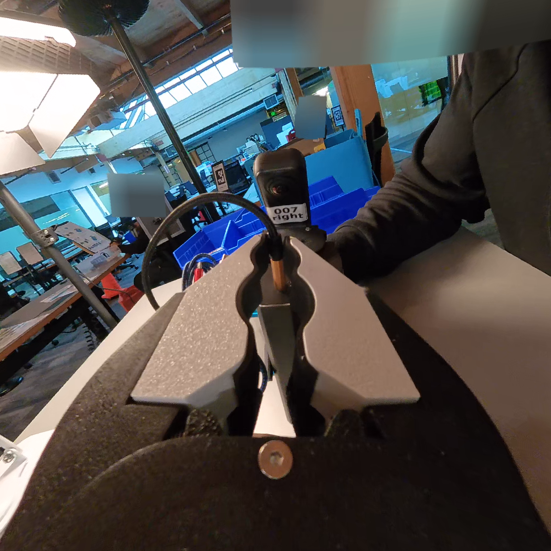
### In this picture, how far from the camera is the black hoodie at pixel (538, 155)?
roughly 26.1 cm

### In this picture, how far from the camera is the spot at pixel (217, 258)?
roughly 58.3 cm

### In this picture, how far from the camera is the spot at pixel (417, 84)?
roughly 378.1 cm

